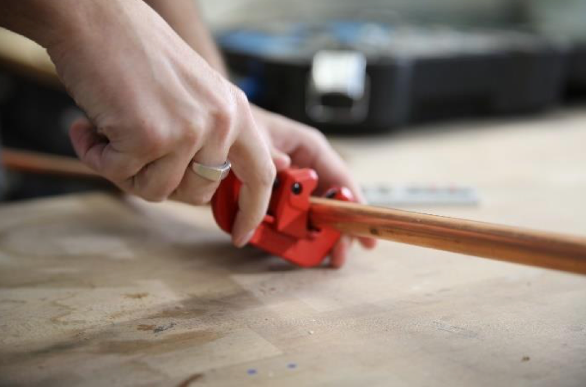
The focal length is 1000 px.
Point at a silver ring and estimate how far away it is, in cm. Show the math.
Position in the image: (212, 170)
Edges: (191, 168), (229, 171)
Span in pixels = √((229 − 191)² + (171 − 168)²) = 38 px
Real span ≈ 2.0 cm
Depth = focal length × real span ÷ span in pixels = 1000 × 2.0 ÷ 38 = 52.6 cm
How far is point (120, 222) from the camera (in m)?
0.68
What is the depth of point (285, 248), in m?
0.58
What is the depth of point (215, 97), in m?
0.49
